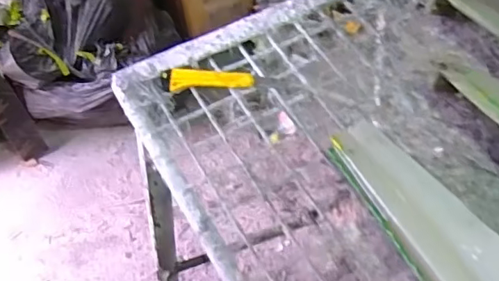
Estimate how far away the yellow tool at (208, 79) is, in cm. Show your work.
Opposite edges: (161, 82), (253, 75)
True size across the view: about 14.4 cm
Size in the image = sqrt((253 - 161)^2 + (82 - 75)^2) = 92 px
Focal length: about 520 px
Depth = focal length * true size / size in the image = 520 * 14.4 / 92 = 81.4 cm
